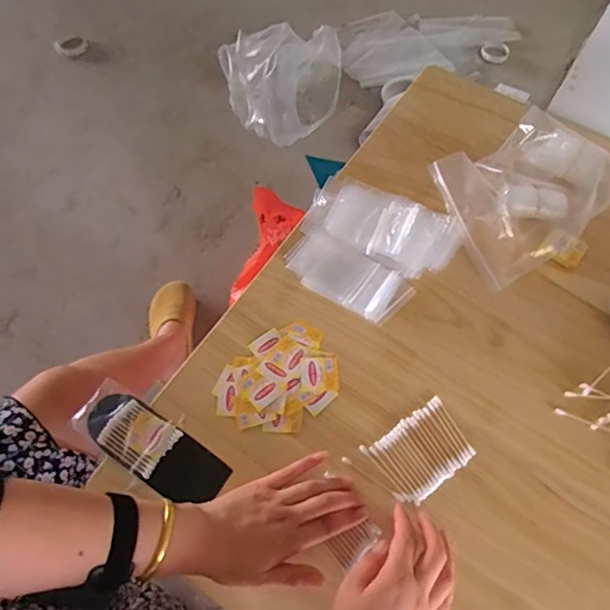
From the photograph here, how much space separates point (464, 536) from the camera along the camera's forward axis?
515mm

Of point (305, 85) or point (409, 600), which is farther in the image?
point (305, 85)

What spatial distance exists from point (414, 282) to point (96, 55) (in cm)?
133.8

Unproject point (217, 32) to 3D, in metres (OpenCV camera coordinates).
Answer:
(-0.251, -0.785, 1.458)

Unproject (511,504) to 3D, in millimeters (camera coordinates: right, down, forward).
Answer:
(215, 208, 527)

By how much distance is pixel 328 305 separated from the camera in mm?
614

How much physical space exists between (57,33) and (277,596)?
1.60 meters

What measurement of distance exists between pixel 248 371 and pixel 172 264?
2.320 feet

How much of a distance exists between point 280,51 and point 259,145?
236mm

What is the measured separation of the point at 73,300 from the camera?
1140 millimetres

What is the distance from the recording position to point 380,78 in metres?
1.49

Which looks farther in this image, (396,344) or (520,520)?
(396,344)

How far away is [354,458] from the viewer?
538 millimetres

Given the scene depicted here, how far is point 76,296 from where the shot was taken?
114.7 centimetres

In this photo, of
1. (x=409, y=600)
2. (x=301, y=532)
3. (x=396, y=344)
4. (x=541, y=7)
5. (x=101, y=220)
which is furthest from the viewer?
(x=541, y=7)

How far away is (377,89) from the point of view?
1473 millimetres

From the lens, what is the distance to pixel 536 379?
0.58m

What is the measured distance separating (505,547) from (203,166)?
1.15 meters

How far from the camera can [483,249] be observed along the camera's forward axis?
0.64 m

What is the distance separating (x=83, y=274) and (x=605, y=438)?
1.07m

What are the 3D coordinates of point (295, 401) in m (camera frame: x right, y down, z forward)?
(-0.011, 0.108, 0.567)

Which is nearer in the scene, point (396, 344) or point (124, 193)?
point (396, 344)

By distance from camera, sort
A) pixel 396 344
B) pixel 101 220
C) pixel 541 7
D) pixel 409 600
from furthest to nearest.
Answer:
pixel 541 7 > pixel 101 220 > pixel 396 344 > pixel 409 600
